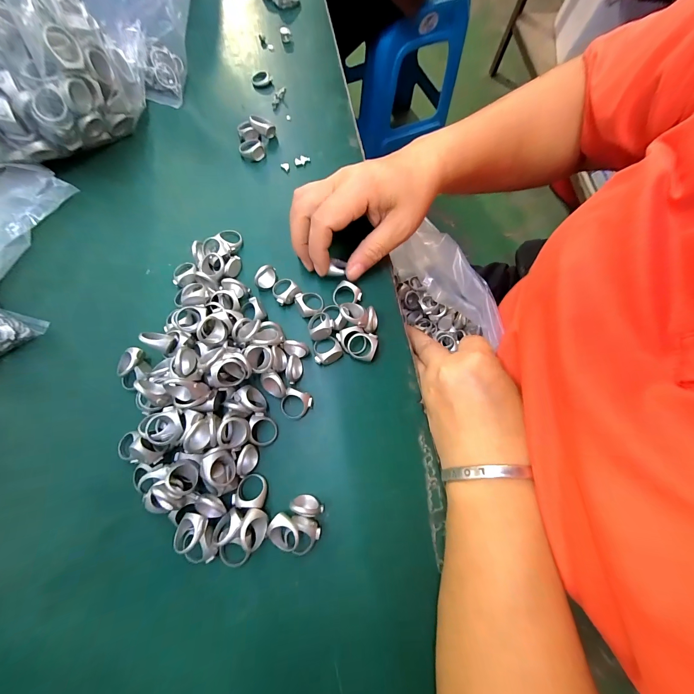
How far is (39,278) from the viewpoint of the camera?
0.257 meters

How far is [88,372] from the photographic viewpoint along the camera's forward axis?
24.7 centimetres

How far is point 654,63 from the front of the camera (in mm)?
182

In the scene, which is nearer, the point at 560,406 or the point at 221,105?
the point at 560,406

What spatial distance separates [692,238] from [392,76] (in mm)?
1028

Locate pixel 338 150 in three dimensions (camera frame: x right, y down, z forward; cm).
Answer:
(-0.8, -19.8, 30.3)

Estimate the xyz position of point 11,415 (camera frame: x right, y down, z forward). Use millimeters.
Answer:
(-253, 51, 226)

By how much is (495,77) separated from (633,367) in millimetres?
1696

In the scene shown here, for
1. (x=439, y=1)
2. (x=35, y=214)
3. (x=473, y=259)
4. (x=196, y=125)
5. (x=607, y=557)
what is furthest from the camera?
(x=473, y=259)

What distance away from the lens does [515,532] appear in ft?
0.525

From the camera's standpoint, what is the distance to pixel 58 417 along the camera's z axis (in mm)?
231

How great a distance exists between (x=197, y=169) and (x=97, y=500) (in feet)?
0.957

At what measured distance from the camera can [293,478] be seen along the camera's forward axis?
21.2 cm

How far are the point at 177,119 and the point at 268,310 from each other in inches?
9.52

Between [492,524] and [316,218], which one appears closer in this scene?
[492,524]

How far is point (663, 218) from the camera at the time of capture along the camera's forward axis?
0.514 ft

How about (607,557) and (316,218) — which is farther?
(316,218)

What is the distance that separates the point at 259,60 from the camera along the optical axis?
336mm

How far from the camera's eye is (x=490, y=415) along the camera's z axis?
7.39 inches

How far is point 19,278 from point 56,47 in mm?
184

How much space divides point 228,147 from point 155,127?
0.262 feet

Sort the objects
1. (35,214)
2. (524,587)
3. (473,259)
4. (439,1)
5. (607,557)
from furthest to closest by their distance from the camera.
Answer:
(473,259) > (439,1) > (35,214) > (524,587) > (607,557)

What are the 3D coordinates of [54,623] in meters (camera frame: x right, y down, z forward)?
(-0.181, 0.171, 0.186)
